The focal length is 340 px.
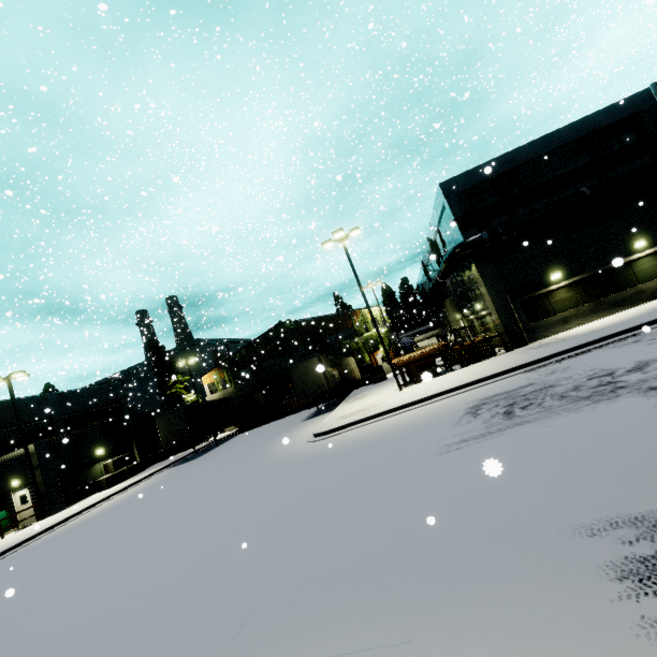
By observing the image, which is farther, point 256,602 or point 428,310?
point 428,310

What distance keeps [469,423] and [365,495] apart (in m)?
4.13

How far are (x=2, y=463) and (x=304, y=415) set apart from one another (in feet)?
70.4

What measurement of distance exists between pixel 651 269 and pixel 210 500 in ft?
81.6

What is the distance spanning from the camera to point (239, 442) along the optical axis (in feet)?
87.0

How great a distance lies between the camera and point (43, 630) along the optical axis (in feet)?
22.8

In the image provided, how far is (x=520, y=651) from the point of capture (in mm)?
3021

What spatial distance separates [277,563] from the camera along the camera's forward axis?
6.13 metres

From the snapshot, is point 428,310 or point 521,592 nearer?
point 521,592

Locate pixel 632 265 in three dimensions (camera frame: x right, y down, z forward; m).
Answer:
(16.98, -3.49, 19.22)

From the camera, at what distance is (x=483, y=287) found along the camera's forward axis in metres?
20.7

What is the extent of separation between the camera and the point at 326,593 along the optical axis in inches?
189

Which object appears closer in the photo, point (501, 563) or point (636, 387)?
point (501, 563)

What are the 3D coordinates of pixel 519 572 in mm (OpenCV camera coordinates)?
(2151, 2762, 3892)

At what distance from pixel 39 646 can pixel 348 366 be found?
28959mm

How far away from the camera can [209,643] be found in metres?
4.66

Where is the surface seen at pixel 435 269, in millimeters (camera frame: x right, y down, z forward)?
(11388, -6206, 36682)

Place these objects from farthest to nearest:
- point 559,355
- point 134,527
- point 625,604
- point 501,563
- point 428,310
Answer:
point 428,310
point 559,355
point 134,527
point 501,563
point 625,604

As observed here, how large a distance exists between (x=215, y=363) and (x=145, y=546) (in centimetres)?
5165

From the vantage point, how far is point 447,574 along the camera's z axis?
4.28m

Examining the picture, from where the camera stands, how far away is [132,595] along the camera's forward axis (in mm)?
7041

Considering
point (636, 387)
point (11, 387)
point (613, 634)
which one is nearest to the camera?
point (613, 634)

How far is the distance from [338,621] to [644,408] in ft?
22.7
